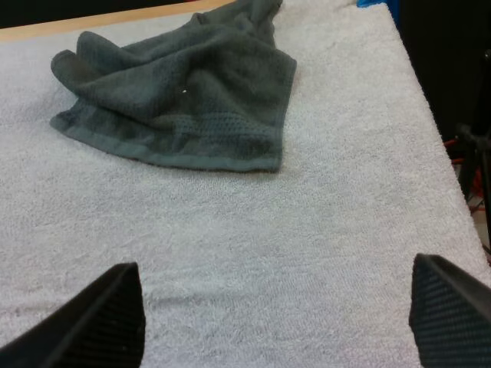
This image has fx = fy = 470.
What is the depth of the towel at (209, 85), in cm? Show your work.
Actual size ≈ 24.3 cm
Edges: (65, 85), (291, 85)
Size in the image = 291 - 65 = 226 px
Distance from the camera = focal length × actual size / size in the image = 470 × 24.3 / 226 = 50.5 cm
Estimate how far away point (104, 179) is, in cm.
45.7
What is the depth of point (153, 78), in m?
0.49
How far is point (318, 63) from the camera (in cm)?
53.1
